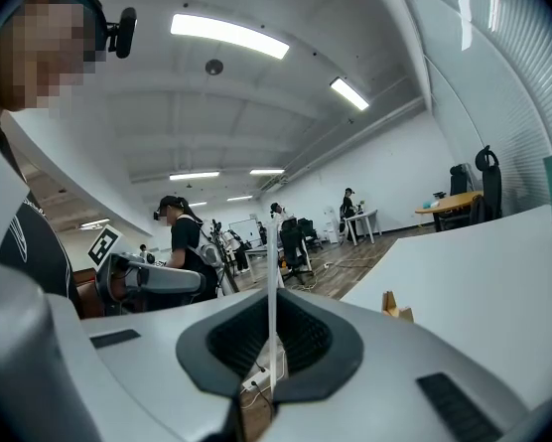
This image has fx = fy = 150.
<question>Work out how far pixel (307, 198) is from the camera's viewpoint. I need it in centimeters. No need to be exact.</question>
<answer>609 centimeters</answer>
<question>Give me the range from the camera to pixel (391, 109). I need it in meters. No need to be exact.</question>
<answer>2.61 meters</answer>
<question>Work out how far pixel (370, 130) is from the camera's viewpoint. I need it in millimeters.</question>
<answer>3168 millimeters</answer>
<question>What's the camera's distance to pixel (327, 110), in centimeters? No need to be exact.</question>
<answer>360 centimeters</answer>
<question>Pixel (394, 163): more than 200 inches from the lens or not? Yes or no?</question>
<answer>no</answer>
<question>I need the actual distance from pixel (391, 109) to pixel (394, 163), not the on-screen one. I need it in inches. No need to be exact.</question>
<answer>55 inches</answer>
